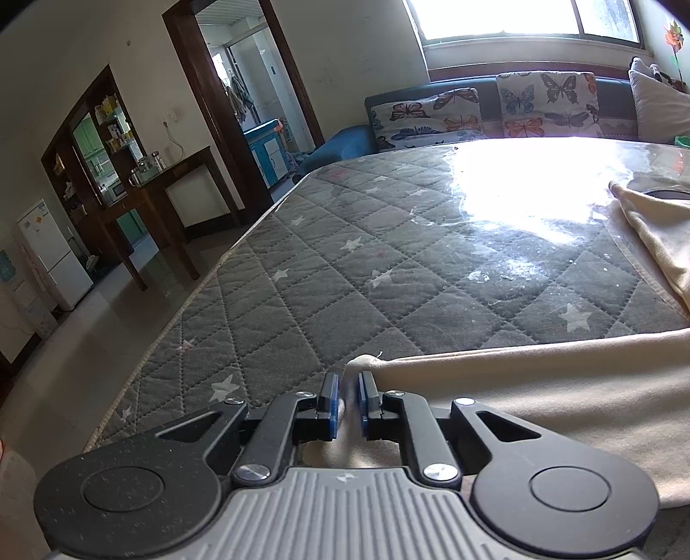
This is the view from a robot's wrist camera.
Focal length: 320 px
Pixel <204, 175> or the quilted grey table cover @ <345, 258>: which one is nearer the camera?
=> the quilted grey table cover @ <345, 258>
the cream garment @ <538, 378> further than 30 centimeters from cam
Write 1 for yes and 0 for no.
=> 0
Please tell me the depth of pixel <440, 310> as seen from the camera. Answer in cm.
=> 20.5 centimeters
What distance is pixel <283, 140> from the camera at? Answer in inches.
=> 128.2 inches
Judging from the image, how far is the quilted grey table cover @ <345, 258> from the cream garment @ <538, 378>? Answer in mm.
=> 202 millimeters
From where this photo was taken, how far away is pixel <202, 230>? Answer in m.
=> 2.731 meters
